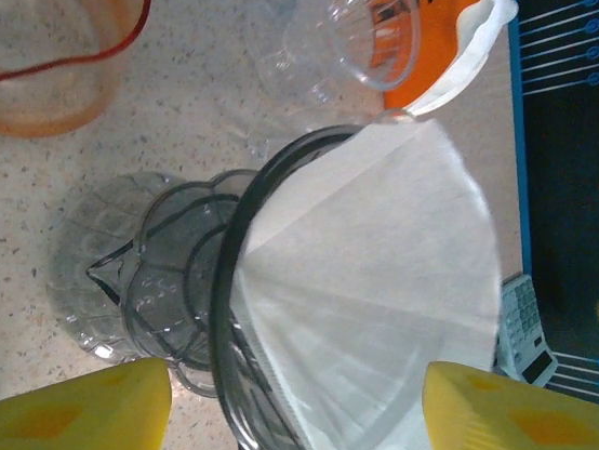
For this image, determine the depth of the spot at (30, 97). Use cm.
about 21.4 cm
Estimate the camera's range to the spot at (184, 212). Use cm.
about 17.0 cm
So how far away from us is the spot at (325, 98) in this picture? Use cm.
about 36.4 cm
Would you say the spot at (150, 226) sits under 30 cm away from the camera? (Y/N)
Y
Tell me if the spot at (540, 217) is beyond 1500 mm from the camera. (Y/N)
N
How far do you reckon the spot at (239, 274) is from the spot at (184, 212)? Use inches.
about 3.0 in
